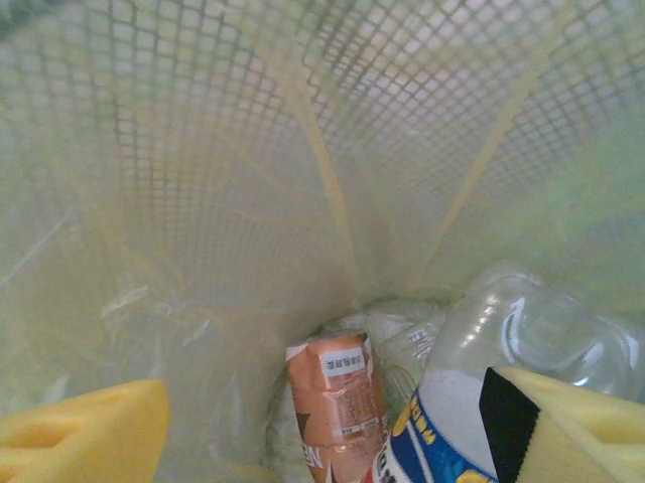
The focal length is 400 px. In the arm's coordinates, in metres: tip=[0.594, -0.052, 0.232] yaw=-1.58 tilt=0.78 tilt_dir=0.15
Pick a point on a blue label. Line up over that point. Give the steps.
Blue label: at (435, 456)
Where the gripper would land: (368, 379)
Offset right in the image ≈ 0.030 m
Offset up in the image ≈ -0.027 m
Image right, in the arm's axes = (cos(yaw), sin(yaw)) = (cos(-1.58), sin(-1.58)) = (-0.009, -1.000)
Image up, in the arm's axes = (-sin(yaw), cos(yaw)) = (1.000, -0.009)
Move = offset right × image right + offset up × image up = 0.030 × (-0.009, -1.000) + (-0.027) × (1.000, -0.009) = (-0.027, -0.030) m
Goal = tip + move = (0.594, -0.052) + (-0.027, -0.030) = (0.567, -0.082) m
Length of the move = √((-0.027)² + (-0.030)²) = 0.040 m
Lined up before the move (within 0.02 m)? 0.040 ≥ 0.02, so no
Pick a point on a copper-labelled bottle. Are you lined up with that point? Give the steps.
Copper-labelled bottle: at (338, 403)
Where the gripper would land: (368, 379)
Offset right in the image ≈ -0.017 m
Offset up in the image ≈ -0.013 m
Image right, in the arm's axes = (cos(yaw), sin(yaw)) = (cos(-1.58), sin(-1.58)) = (-0.009, -1.000)
Image up, in the arm's axes = (-sin(yaw), cos(yaw)) = (1.000, -0.009)
Move = offset right × image right + offset up × image up = -0.017 × (-0.009, -1.000) + (-0.013) × (1.000, -0.009) = (-0.013, 0.017) m
Goal = tip + move = (0.594, -0.052) + (-0.013, 0.017) = (0.581, -0.035) m
Length of the move = √((-0.013)² + 0.017²) = 0.021 m
Lined up (within 0.02 m)? 0.021 ≥ 0.02, so no
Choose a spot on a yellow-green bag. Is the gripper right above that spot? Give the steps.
Yellow-green bag: at (251, 200)
Where the gripper would land: (368, 379)
Offset right in the image ≈ -0.019 m
Offset up in the image ≈ 0.050 m
Image right, in the arm's axes = (cos(yaw), sin(yaw)) = (cos(-1.58), sin(-1.58)) = (-0.009, -1.000)
Image up, in the arm's axes = (-sin(yaw), cos(yaw)) = (1.000, -0.009)
Move = offset right × image right + offset up × image up = -0.019 × (-0.009, -1.000) + 0.050 × (1.000, -0.009) = (0.050, 0.019) m
Goal = tip + move = (0.594, -0.052) + (0.050, 0.019) = (0.644, -0.033) m
Length of the move = √(0.050² + 0.019²) = 0.053 m
Lined up (within 0.02 m)? 0.053 ≥ 0.02, so no
